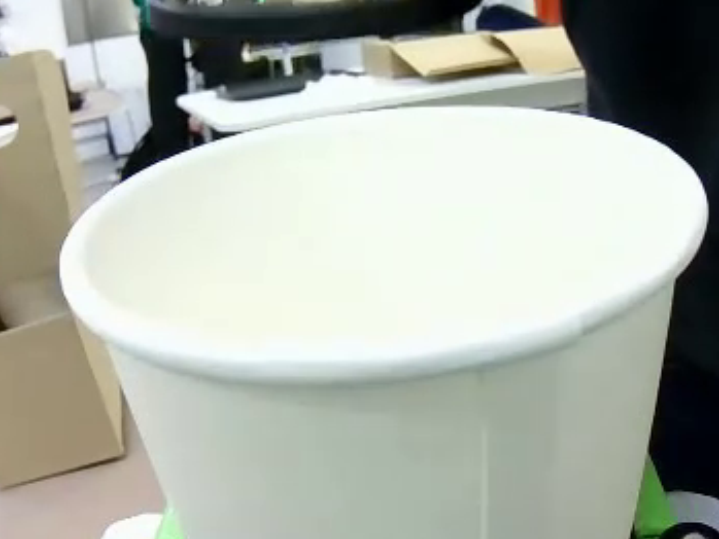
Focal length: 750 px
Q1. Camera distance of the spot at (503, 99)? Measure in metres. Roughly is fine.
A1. 1.57m

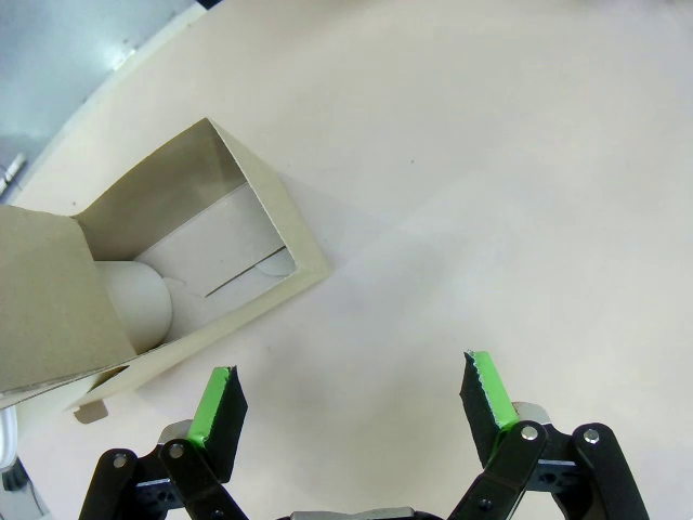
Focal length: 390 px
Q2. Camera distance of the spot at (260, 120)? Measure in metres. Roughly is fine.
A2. 0.26m

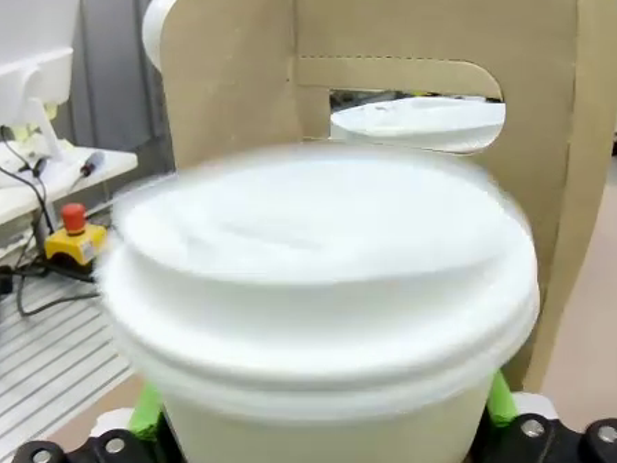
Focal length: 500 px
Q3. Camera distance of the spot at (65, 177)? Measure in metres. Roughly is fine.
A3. 0.85m

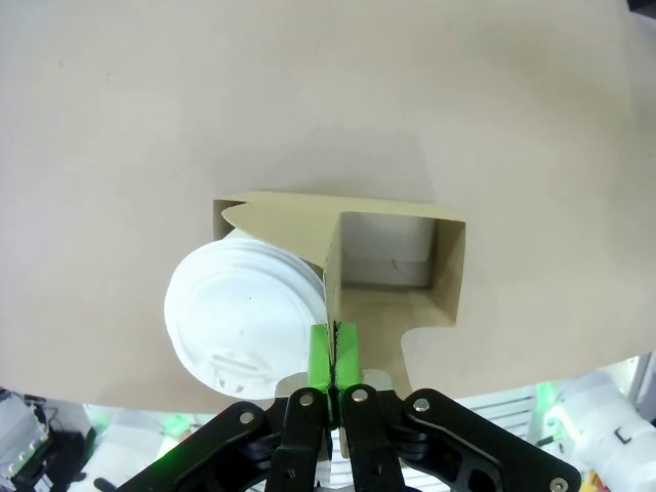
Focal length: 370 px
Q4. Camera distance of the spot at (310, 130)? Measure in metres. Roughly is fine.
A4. 0.32m

